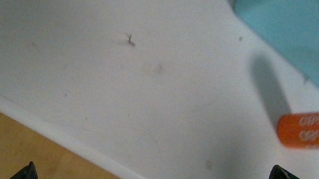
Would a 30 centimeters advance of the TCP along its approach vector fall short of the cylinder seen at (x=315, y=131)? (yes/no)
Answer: No.
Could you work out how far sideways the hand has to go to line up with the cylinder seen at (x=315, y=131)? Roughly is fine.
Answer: Right: 21 centimeters.
